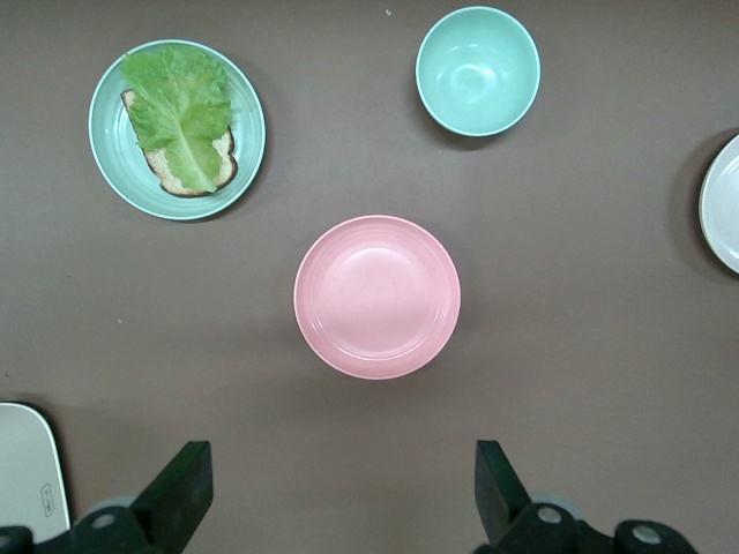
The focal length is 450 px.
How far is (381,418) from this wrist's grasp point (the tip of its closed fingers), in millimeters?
429

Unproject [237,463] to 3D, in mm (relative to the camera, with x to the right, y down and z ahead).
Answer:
(-177, 237, 580)

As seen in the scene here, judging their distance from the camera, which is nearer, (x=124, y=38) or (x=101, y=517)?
(x=101, y=517)

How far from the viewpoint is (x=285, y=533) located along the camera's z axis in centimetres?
59.2

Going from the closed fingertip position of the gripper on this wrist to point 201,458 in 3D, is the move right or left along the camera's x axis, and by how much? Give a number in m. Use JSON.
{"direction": "left", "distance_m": 0.044}

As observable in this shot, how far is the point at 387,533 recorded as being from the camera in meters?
0.594

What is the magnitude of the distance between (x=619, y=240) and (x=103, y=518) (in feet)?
1.948

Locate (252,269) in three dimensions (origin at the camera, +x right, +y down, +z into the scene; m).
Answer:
(-0.150, -0.016, 0.555)

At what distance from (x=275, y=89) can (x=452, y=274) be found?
0.305m

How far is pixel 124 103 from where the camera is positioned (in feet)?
1.708

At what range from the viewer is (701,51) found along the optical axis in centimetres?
53.2

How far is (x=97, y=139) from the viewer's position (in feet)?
1.699

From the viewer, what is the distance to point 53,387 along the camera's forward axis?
56.7 centimetres

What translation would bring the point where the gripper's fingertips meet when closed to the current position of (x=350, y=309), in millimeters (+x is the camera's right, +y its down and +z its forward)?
(-18, -28, 391)

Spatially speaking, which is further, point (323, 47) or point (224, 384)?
point (224, 384)

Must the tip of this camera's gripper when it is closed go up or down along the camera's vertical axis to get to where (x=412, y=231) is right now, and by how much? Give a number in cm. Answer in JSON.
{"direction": "up", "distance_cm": 12.2}

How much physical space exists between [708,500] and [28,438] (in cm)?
88.3

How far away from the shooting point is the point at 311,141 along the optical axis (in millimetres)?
539

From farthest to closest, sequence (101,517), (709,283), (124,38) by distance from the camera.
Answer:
(709,283) > (124,38) > (101,517)

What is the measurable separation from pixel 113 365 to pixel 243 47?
1.389ft

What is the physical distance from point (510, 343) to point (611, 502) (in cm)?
26.1

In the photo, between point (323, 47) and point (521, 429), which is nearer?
point (323, 47)

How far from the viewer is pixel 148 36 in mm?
524

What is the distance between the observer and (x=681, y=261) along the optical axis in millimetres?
559

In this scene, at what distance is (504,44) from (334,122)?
8.45 inches

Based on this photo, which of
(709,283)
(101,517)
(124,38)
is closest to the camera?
(101,517)

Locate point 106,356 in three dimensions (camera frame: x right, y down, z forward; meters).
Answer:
(-0.338, 0.094, 0.563)
